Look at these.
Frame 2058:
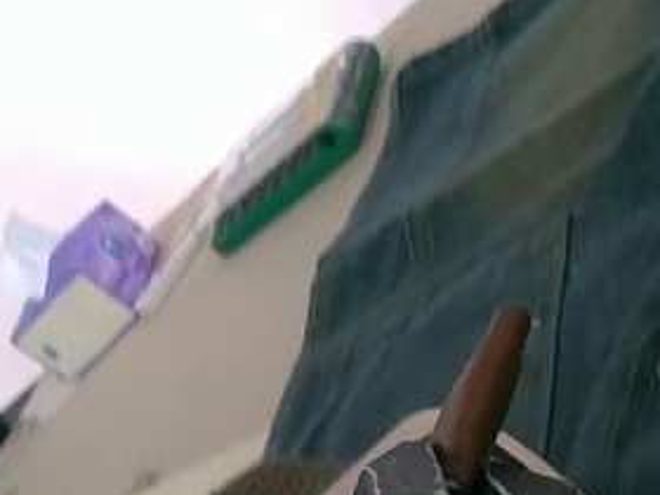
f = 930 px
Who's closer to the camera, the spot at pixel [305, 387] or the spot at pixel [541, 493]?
spot at pixel [541, 493]
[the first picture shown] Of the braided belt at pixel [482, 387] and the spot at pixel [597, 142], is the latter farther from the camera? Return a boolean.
True
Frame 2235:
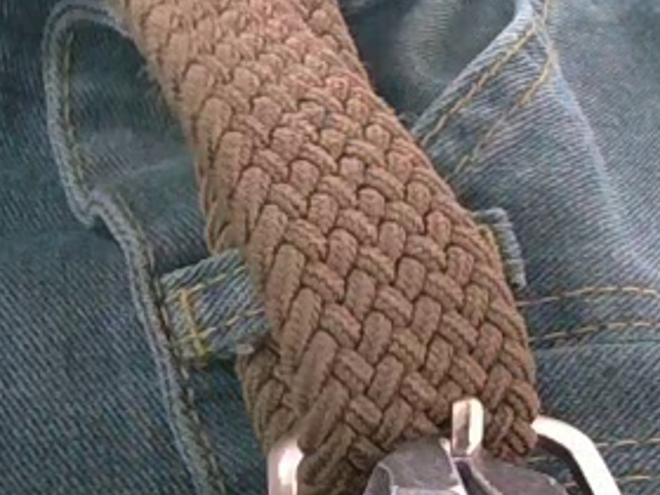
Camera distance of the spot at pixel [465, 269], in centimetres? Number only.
10.9
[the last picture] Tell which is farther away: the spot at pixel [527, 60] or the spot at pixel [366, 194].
spot at pixel [527, 60]
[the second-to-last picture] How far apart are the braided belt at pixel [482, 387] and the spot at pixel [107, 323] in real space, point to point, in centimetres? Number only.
70.2
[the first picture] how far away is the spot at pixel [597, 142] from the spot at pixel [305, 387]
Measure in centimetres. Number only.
16.1
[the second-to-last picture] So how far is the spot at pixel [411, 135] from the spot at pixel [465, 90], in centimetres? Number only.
4.1
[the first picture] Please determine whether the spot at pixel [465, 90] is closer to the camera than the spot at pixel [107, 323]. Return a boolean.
True
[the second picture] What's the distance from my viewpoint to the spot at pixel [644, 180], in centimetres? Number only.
16.5
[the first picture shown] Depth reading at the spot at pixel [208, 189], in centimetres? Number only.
82.3
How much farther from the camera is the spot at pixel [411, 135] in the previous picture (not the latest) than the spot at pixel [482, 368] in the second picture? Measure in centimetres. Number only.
40.8
